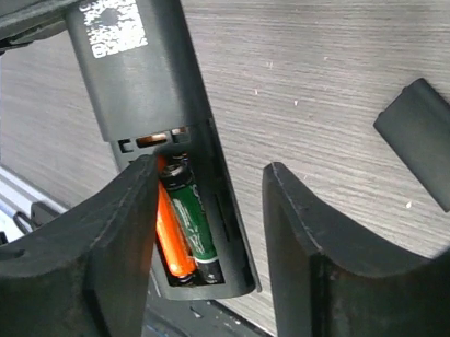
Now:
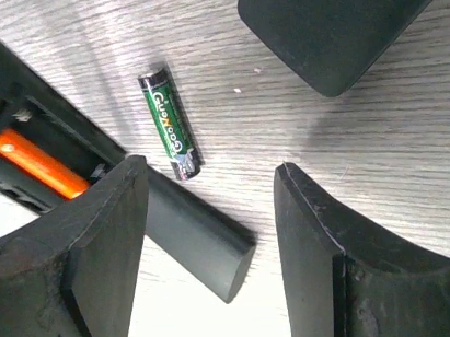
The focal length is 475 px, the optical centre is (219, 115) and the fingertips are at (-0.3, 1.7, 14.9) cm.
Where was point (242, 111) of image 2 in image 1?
out of view
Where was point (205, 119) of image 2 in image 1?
out of view
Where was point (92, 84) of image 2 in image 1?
[402, 13]
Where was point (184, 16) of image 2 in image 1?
out of view
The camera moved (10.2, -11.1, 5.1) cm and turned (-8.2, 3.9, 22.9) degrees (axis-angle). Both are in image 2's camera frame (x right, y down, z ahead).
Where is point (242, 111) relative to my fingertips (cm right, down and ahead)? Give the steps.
Match in image 1: out of view, so can't triangulate
Estimated depth ≈ 16.1 cm
Right of the camera = (x - centre x) × depth / focal length = (242 - 219) × 16.1 / 475 = 0.8 cm
Down from the camera = (y - centre y) × depth / focal length = (111 - 115) × 16.1 / 475 = -0.1 cm
From the fingertips = (right, down, depth) - fingertips = (0.8, -0.1, 16.1) - (-0.3, 1.7, 14.9) = (1.1, -1.8, 1.2) cm
Between the fingers? no
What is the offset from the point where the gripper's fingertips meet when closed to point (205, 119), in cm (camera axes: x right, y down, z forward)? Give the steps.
Match in image 1: out of view, so can't triangulate
Estimated depth ≈ 17.3 cm
Right of the camera = (x - centre x) × depth / focal length = (205 - 219) × 17.3 / 475 = -0.5 cm
Down from the camera = (y - centre y) × depth / focal length = (119 - 115) × 17.3 / 475 = 0.1 cm
From the fingertips = (right, down, depth) - fingertips = (-0.5, 0.1, 17.3) - (-0.3, 1.7, 14.9) = (-0.2, -1.6, 2.4) cm
Between the fingers? no
